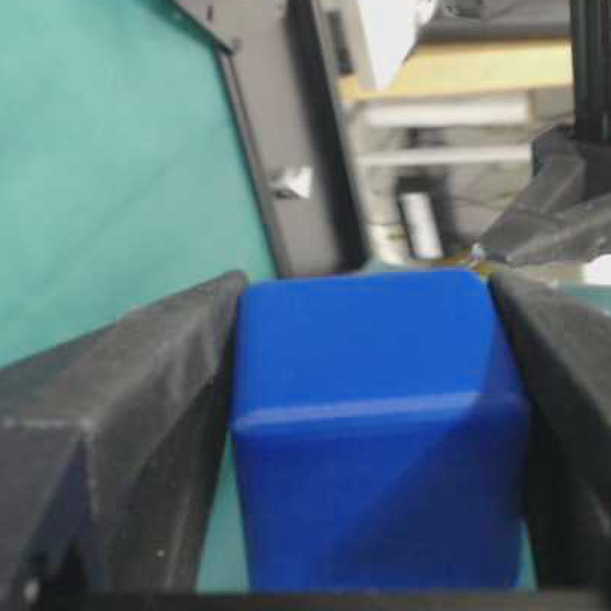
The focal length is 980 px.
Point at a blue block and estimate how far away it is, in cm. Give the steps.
Position in the image: (380, 421)
Endpoints: (233, 432), (526, 429)
Span in the image = sqrt((526 - 233)**2 + (432 - 429)**2) = 293 px
Actual span ~ 3.6 cm
Depth = focal length * actual span / span in the image = 980 * 3.6 / 293 = 12.0 cm
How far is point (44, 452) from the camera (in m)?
0.085
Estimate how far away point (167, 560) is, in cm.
12.2
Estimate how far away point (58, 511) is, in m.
0.085
